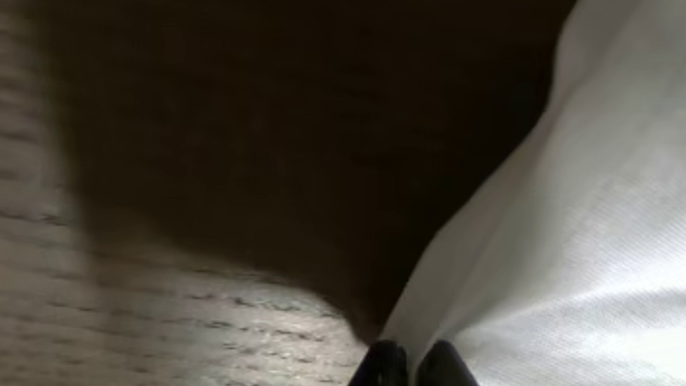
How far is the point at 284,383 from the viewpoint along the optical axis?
10.6 centimetres

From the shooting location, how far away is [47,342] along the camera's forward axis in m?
0.098

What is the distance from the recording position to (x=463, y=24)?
0.273 feet

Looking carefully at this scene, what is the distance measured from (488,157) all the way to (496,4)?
2.3 cm

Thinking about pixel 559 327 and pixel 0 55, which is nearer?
pixel 0 55

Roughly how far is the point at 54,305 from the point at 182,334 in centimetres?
1.8

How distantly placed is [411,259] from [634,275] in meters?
0.037

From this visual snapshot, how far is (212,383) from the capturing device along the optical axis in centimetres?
10.4

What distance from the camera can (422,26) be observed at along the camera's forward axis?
0.083 meters

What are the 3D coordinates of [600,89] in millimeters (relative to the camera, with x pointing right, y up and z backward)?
(37, 15, -87)

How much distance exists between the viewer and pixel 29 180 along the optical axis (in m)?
0.087

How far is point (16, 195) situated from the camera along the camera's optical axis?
0.289 feet

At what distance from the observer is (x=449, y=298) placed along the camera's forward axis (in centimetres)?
9.9

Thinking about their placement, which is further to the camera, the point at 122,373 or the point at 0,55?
the point at 122,373

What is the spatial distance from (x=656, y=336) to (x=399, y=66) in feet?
0.215

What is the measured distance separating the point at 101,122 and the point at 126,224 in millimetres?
15

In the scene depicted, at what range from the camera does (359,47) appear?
0.084 meters

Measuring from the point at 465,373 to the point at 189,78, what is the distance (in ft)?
0.170

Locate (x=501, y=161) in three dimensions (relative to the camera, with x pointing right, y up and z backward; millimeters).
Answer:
(24, 5, -92)

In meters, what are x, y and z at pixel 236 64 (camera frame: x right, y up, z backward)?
(-0.014, 0.017, -0.083)
